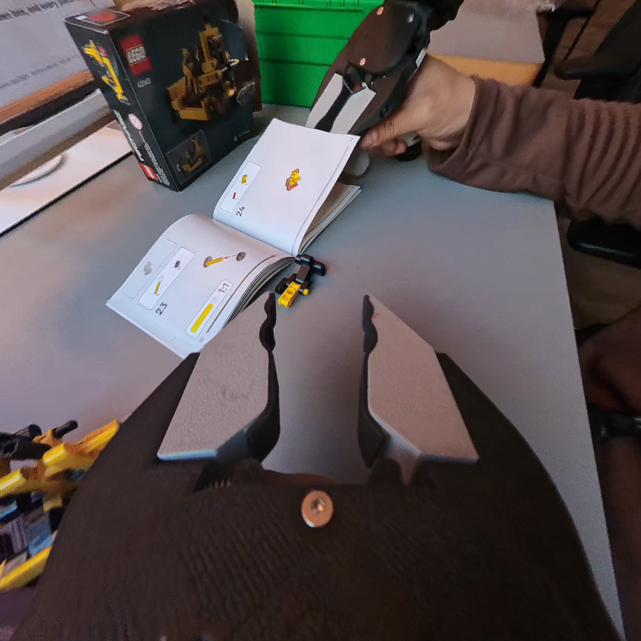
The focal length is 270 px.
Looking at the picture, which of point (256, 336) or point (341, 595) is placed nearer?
point (341, 595)

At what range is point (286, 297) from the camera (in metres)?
0.207

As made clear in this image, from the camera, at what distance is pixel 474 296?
21.5 cm

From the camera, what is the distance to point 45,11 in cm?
22.8

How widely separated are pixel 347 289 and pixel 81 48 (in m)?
0.271

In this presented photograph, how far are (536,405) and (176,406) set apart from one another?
20.2 cm

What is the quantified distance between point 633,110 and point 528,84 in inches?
11.15

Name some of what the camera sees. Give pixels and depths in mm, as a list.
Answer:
- grey tabletop (433, 277): 226 mm

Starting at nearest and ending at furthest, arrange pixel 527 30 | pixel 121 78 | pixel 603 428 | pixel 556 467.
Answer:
pixel 556 467, pixel 603 428, pixel 121 78, pixel 527 30

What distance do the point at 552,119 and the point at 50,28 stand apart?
1.461 feet

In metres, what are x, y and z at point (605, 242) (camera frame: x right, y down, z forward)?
(0.328, -0.090, 0.310)

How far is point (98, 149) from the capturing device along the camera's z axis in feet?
1.082

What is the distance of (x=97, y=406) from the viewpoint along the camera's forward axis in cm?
16.9

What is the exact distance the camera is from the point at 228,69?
0.280 m

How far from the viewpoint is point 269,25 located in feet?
1.082

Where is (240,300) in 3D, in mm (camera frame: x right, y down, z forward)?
(-57, -14, 191)

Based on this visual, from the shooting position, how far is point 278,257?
21.1cm

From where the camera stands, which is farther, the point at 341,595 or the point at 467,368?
the point at 467,368
